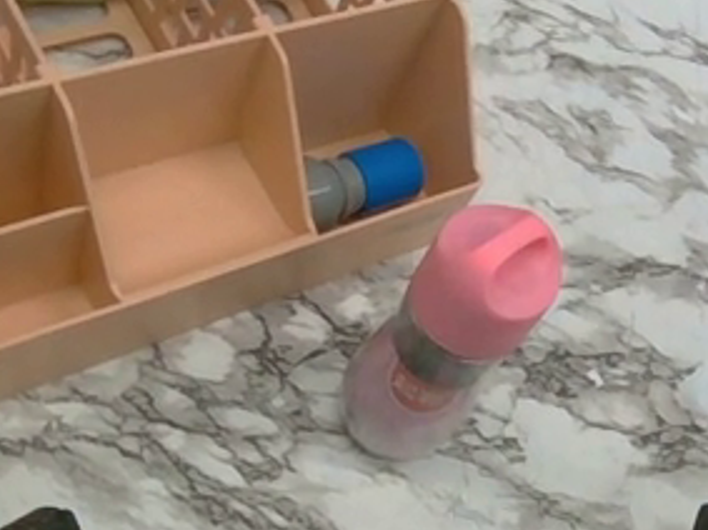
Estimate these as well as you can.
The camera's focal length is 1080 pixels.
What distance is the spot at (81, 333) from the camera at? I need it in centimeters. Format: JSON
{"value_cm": 38.6}
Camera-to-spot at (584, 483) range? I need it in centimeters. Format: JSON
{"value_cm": 44.5}
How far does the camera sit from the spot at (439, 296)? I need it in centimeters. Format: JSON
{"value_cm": 33.1}
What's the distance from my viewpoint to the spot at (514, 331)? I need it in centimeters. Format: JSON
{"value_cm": 33.4}
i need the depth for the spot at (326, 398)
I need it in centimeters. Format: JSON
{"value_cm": 43.3}
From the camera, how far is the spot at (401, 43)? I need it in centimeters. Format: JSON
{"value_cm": 45.5}
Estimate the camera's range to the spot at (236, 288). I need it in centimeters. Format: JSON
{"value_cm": 41.8}
